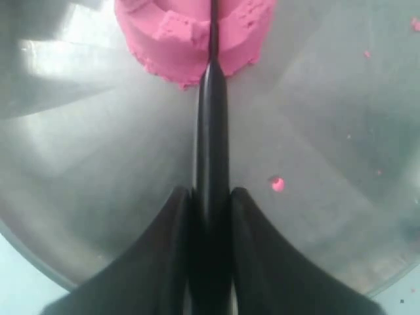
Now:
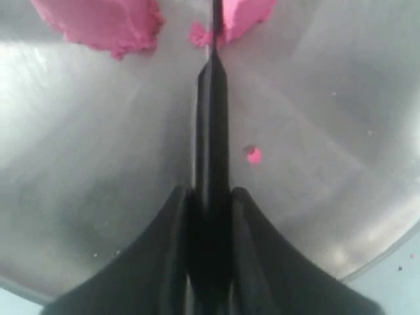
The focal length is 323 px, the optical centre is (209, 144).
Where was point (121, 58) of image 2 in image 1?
[185, 89]
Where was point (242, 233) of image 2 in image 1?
on the gripper
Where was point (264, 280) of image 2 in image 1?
on the gripper
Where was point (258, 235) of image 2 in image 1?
on the gripper
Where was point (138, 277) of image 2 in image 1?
on the gripper
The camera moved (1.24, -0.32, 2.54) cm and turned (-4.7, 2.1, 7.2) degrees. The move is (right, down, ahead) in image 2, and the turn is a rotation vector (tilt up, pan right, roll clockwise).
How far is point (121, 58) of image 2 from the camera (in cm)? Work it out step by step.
In image 1: (185, 89)
Lens distortion: small
With the camera's turn undone = (185, 89) rotated by (4.7, -2.1, -7.2) degrees = (164, 65)
Parallax in x = 164 - 121 = 43 px
Pixels from centre = 164 - 209 = -45 px
Depth = (focal length × move right - pixels from centre × move ahead) / parallax = (323 × 1.24 - (-45) × 2.54) / 43 = (400.52 - (-114.3)) / 43 = 514.82 / 43 = 12.0 cm
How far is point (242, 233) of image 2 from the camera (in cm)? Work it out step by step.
In image 1: it moves with the camera, so can't triangulate
Depth by eye ≈ 9.9 cm
